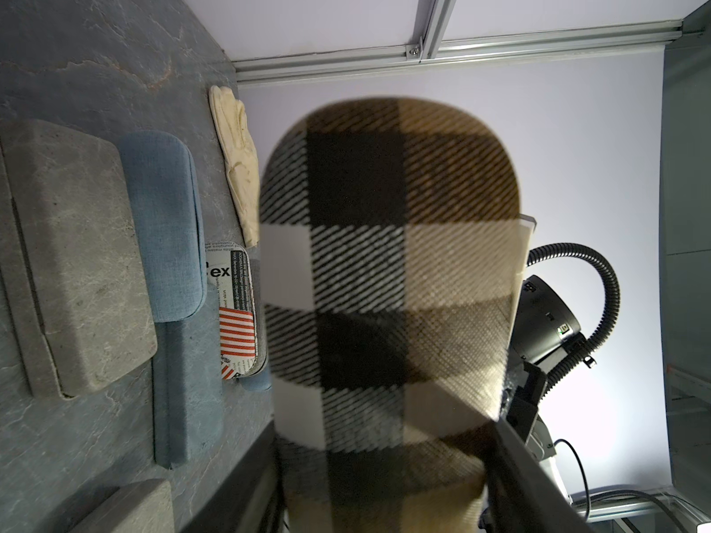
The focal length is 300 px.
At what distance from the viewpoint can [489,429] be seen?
0.072 meters

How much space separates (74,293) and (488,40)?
0.752m

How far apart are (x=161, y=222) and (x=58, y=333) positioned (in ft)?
0.344

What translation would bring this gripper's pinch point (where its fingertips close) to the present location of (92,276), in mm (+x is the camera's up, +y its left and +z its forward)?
(43, 179, 114)

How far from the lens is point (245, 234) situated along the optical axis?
0.535 meters

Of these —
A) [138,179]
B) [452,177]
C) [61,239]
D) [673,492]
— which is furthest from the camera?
[673,492]

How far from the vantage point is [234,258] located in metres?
0.380

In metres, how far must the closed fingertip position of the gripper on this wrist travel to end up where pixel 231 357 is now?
0.321

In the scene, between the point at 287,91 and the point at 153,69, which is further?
the point at 287,91

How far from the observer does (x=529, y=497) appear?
6.3 centimetres

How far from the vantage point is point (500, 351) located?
0.068 metres

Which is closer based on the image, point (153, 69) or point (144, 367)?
point (144, 367)

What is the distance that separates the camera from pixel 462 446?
7.0cm

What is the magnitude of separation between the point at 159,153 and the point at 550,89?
0.743 meters

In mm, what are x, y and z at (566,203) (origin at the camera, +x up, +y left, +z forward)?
(135, -481, 644)

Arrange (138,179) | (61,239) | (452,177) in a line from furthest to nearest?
1. (138,179)
2. (61,239)
3. (452,177)

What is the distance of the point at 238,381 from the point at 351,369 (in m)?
0.458

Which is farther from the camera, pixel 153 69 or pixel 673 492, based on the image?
pixel 673 492

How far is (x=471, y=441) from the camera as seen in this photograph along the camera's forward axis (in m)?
0.070

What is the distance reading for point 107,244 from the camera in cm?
22.5

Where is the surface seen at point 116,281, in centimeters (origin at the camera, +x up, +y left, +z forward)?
(-1.0, 17.0, 22.9)

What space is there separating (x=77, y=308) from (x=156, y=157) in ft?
0.441

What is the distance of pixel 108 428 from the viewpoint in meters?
0.248

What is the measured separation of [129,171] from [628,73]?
0.923m

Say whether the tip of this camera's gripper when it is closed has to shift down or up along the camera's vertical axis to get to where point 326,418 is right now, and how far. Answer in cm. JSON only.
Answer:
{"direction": "up", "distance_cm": 1.9}

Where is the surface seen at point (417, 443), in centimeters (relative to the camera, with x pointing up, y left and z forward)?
(-3.8, -1.4, 6.8)

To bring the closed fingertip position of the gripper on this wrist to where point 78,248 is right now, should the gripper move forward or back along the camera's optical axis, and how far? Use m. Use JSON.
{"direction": "forward", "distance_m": 0.107}
